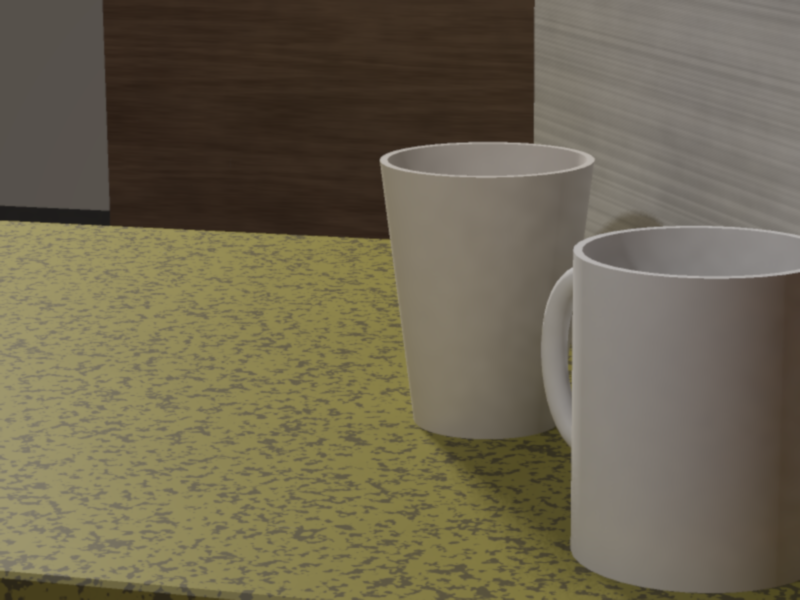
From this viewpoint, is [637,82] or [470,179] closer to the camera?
[470,179]

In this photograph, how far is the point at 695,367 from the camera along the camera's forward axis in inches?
30.65

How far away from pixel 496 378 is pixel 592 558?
0.546 feet

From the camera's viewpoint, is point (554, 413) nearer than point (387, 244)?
Yes

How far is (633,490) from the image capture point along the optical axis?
79.7 cm

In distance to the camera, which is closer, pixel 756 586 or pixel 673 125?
pixel 756 586

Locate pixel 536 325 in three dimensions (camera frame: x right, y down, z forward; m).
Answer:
(0.056, 0.010, 0.968)

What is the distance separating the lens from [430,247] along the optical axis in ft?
3.148

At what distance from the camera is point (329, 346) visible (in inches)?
44.81

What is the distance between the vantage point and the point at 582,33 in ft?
3.591

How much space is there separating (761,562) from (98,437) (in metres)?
0.315

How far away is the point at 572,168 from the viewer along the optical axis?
0.960m

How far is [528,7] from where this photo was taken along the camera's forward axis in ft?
5.227

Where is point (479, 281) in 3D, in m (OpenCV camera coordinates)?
(0.032, -0.008, 0.956)

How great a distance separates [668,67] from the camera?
101.0 cm

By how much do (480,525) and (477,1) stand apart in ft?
2.587
